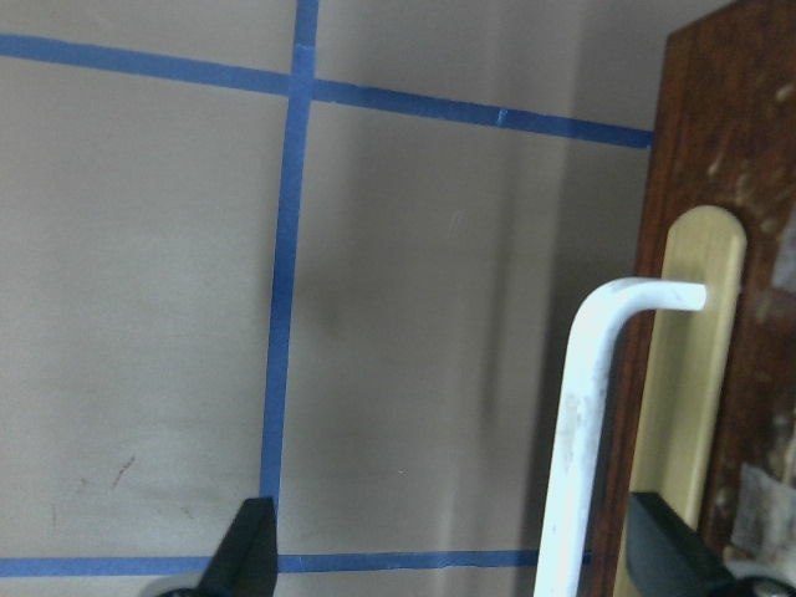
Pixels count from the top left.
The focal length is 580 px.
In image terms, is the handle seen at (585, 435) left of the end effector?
no
